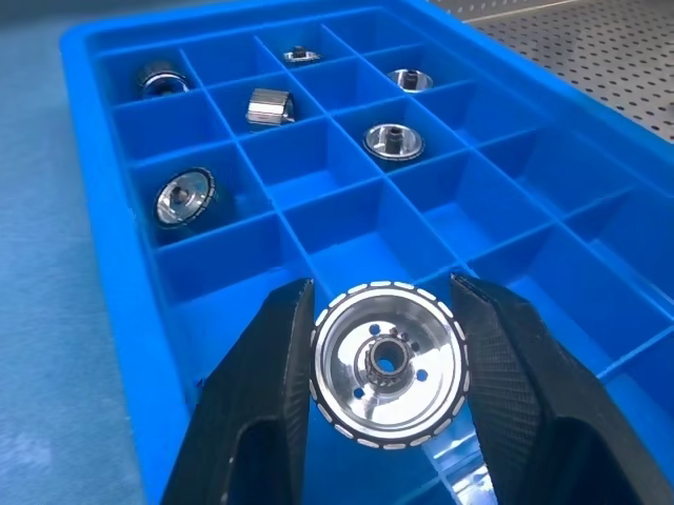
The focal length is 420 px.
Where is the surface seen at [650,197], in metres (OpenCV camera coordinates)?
(0.139, -0.026, 0.179)

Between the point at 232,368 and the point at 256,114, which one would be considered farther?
the point at 256,114

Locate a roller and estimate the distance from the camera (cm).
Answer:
[387, 365], 9.7 cm

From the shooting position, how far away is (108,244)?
0.140 metres

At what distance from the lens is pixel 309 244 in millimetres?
195

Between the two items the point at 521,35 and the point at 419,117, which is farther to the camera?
the point at 521,35

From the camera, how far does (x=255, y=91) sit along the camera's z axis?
0.782 ft

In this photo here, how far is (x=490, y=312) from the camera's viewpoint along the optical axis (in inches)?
3.26

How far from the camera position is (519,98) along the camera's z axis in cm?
22.4

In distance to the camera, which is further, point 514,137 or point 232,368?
point 514,137

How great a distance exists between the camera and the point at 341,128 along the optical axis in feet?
0.692

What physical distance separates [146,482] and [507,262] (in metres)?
0.152

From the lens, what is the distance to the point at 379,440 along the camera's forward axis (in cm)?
9.0

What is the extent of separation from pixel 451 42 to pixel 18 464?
0.993 feet

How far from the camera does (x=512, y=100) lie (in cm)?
22.9

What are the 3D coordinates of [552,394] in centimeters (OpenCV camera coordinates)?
(3.3, 2.1, 6.2)

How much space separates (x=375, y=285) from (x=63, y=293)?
0.540ft

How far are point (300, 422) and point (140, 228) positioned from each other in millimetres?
113
